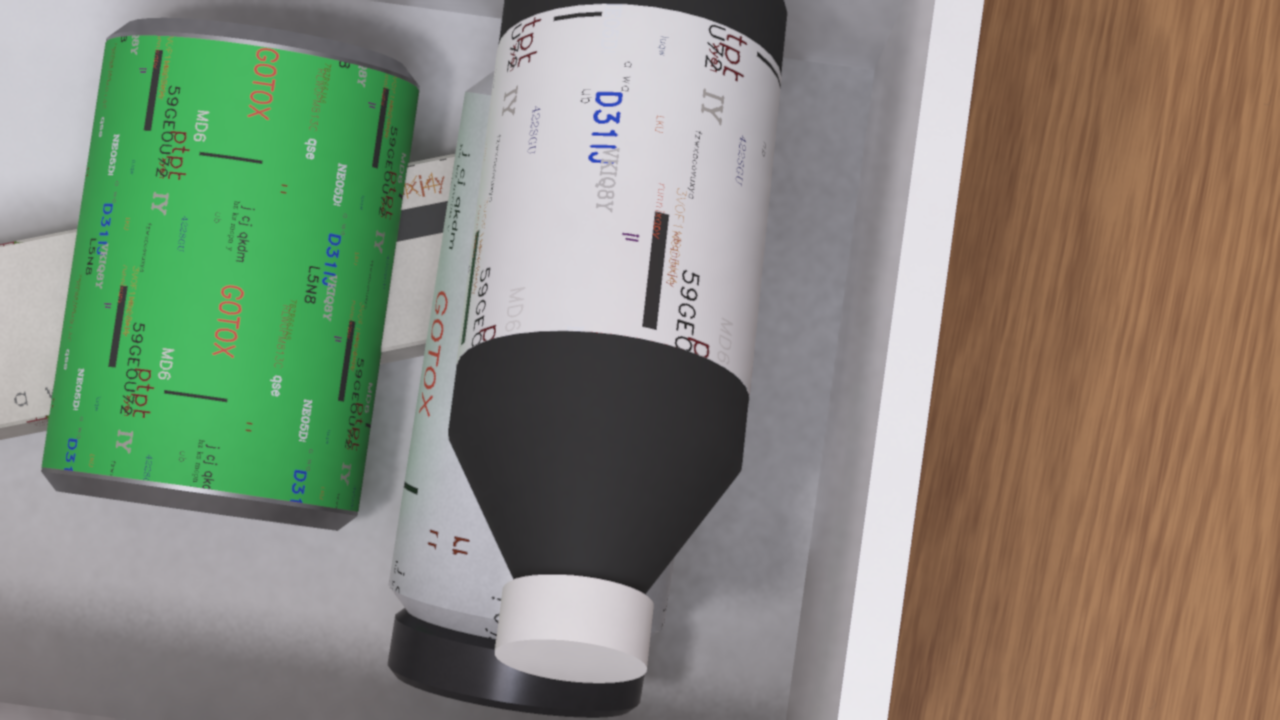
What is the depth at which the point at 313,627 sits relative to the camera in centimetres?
85.4

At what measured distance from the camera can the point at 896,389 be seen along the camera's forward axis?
0.640 metres

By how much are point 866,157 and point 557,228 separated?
0.167 meters

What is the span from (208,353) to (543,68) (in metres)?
0.124

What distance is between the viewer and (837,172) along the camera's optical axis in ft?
2.824

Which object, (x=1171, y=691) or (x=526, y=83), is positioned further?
(x=1171, y=691)

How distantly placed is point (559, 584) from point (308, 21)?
234 mm

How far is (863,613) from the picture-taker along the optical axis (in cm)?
63.7

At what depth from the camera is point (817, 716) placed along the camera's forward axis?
70.8cm

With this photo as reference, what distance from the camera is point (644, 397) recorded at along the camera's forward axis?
677 mm

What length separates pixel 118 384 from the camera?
788 millimetres

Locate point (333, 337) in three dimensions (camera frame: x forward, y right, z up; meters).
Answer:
(0.797, -0.070, 0.005)

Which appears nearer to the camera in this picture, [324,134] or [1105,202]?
[324,134]

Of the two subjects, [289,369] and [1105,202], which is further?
[1105,202]

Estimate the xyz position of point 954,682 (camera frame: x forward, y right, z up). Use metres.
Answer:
(0.856, 0.077, -0.079)

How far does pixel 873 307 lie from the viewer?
71.2 centimetres

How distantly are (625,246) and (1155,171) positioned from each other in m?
0.221

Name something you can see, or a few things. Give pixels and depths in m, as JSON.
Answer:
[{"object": "bottle", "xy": [612, 307], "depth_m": 0.682}]
